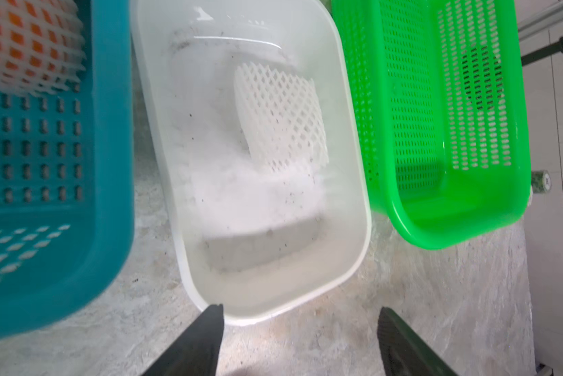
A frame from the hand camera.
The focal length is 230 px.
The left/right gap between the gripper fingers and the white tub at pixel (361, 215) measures 5.4 centimeters right.
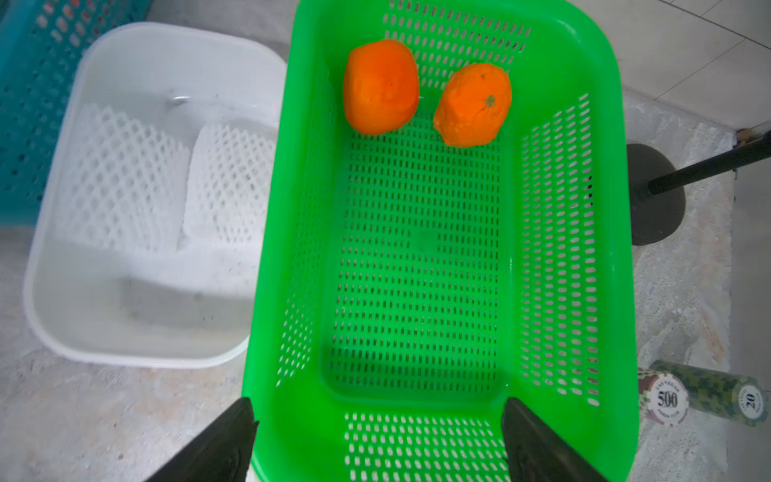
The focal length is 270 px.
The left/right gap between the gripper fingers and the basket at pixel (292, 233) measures 5.7 centimeters left.
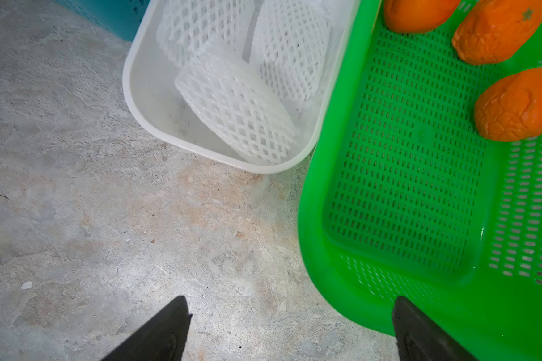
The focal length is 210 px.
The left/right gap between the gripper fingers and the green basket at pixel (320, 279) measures 2.1 centimeters right.
